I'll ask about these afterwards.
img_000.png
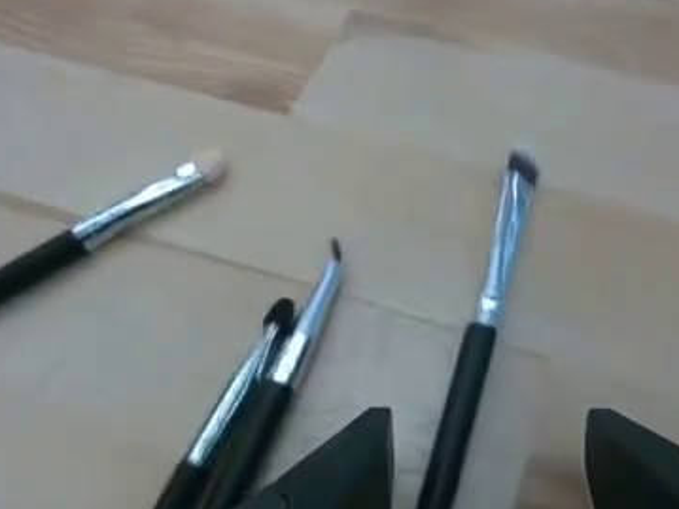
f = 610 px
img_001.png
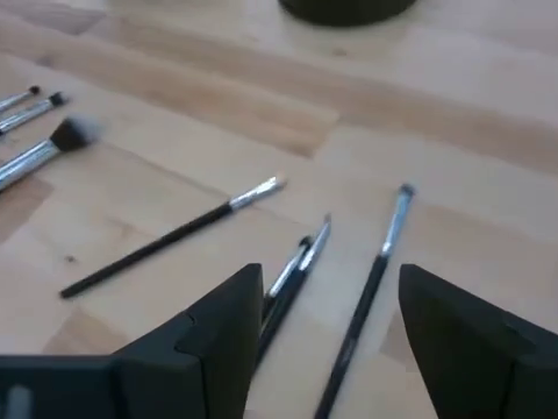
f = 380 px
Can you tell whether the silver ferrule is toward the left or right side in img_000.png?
right
